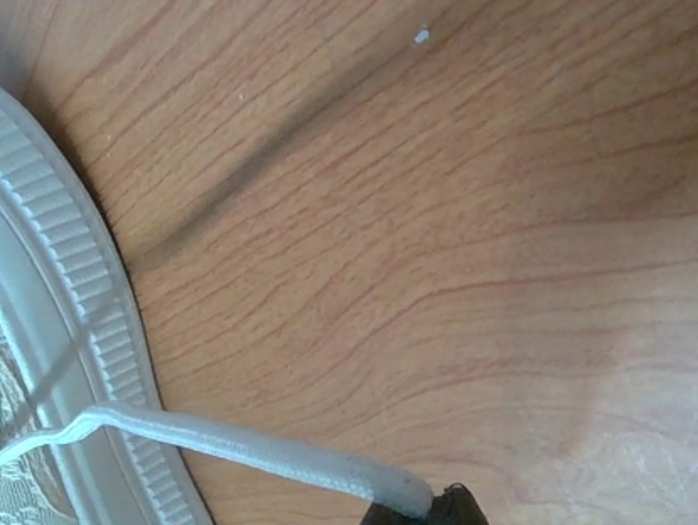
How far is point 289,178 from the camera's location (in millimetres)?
170

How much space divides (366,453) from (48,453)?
0.11 metres

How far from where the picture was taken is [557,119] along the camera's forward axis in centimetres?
11.8

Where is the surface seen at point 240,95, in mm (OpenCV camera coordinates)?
(-27, -42, 171)

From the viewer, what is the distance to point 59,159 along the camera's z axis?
22.8cm

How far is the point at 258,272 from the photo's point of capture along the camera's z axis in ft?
0.63

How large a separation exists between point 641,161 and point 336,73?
6.9 cm

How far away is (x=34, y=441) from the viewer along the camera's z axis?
0.22 metres

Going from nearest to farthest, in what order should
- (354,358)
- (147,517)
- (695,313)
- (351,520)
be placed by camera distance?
(695,313), (354,358), (351,520), (147,517)

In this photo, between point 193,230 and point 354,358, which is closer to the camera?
point 354,358

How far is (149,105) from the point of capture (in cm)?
19.8

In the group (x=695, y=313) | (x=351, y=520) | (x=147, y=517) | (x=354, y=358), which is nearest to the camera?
(x=695, y=313)

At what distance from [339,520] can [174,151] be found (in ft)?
0.41

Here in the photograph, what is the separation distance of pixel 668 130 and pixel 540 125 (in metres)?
0.02

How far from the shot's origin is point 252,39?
16.2cm

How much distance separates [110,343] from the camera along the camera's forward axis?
0.23m

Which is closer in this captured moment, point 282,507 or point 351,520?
point 351,520

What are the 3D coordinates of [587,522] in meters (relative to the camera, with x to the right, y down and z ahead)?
(0.054, 0.059, 0.144)

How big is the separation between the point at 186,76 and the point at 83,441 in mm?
130

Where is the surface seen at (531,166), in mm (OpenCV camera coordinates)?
(35, -18, 124)

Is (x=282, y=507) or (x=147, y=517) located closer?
(x=282, y=507)

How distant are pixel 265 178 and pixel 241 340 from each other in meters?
0.06

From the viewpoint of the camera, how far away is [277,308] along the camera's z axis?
19.1 cm
